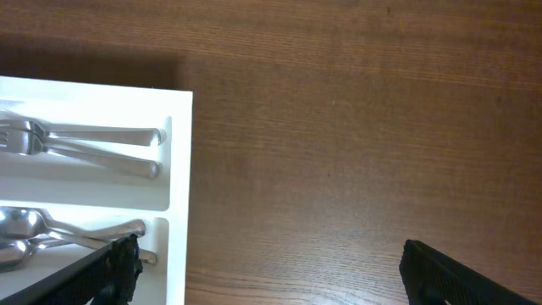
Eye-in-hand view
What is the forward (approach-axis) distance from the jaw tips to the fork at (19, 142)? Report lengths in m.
Measured along the approach axis, the fingertips are short of the fork at (19, 142) by 0.203 m.

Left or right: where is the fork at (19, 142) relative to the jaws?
The fork at (19, 142) lies to the gripper's left.

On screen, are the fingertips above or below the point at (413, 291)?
In the camera image, the fingertips are above the point at (413, 291).

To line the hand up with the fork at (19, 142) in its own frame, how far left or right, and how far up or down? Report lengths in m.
The in-plane displacement from the gripper axis to the fork at (19, 142) amounts to 0.275 m to the left and 0.045 m down.

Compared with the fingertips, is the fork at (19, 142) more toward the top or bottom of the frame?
The fork at (19, 142) is nearer the top of the frame than the fingertips.

